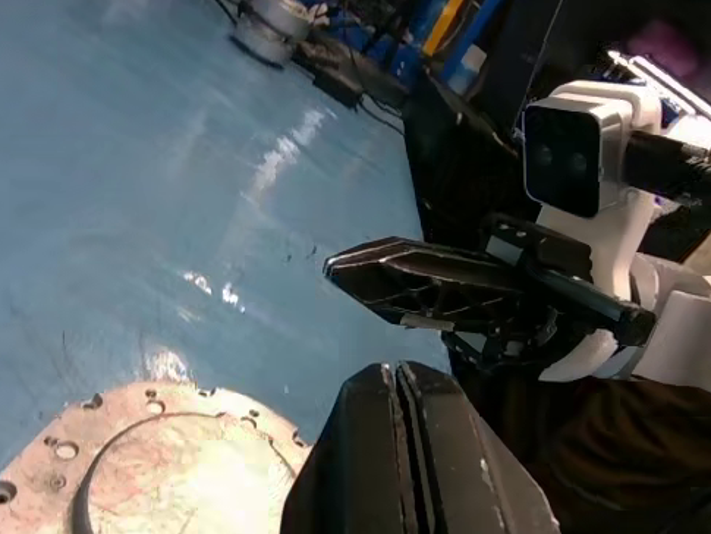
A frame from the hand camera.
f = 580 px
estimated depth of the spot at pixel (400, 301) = 19.9 cm
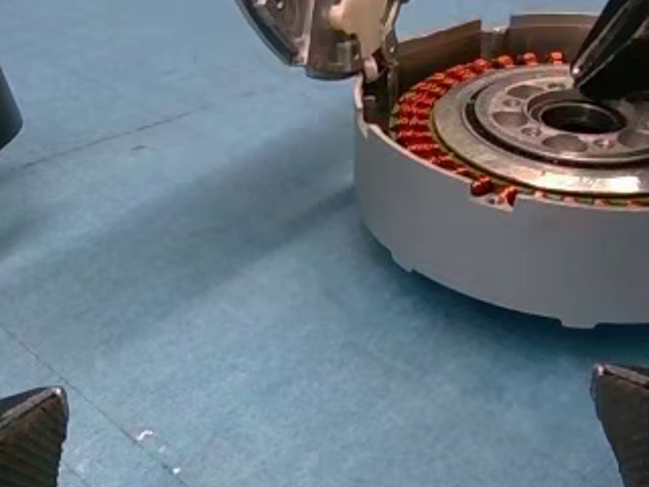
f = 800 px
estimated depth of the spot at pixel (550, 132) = 16.6 cm
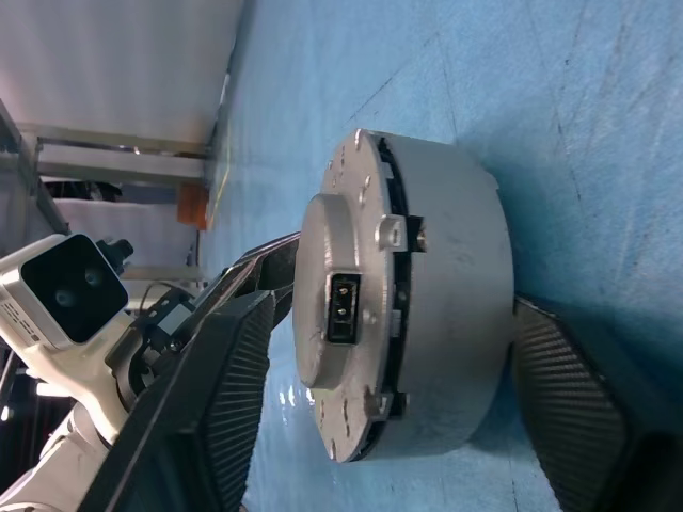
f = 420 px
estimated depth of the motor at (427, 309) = 8.8 cm
